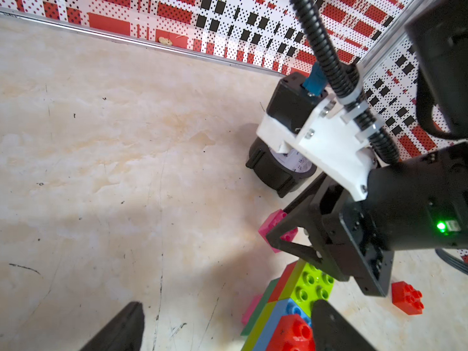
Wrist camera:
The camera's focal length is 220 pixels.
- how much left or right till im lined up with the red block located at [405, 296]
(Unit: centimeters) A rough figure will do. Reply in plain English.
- To line the gripper up with the red block located at [405, 296], it needs to move 26 centimetres right.
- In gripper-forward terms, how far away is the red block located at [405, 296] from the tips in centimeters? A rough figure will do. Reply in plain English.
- Moving straight along its axis, the tool tip reaches the level of the red block located at [405, 296] after 15 centimetres.
